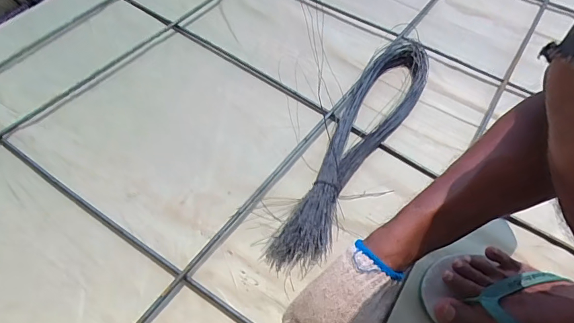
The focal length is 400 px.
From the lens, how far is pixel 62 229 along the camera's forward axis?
509mm

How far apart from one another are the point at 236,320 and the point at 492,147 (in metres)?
0.33

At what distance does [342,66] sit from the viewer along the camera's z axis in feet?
2.27

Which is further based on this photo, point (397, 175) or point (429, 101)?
point (429, 101)

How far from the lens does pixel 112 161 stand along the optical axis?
22.06 inches

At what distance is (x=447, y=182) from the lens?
1.237ft

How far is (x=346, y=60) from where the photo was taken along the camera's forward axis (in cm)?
70.1

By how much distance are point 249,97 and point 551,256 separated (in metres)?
0.48

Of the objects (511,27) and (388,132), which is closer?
(388,132)

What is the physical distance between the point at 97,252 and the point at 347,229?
0.32m

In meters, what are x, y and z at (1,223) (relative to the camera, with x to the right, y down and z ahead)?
(-0.365, 0.080, 0.507)

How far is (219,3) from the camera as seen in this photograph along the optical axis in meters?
0.74

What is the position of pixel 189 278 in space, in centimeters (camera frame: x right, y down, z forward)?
(-11.8, 14.1, 47.9)

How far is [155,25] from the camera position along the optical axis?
27.51 inches

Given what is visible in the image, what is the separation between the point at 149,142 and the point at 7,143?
7.84 inches

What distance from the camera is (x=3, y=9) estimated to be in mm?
741

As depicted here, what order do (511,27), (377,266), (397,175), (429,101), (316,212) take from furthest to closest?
(511,27) → (429,101) → (397,175) → (316,212) → (377,266)

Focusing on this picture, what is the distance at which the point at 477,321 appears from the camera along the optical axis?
44.9 cm

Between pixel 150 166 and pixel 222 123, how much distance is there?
0.410ft

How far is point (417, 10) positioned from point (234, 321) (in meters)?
0.65

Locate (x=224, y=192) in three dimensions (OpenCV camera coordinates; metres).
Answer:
(-0.087, 0.044, 0.553)

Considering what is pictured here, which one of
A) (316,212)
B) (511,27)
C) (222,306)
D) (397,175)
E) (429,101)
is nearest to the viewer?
(222,306)
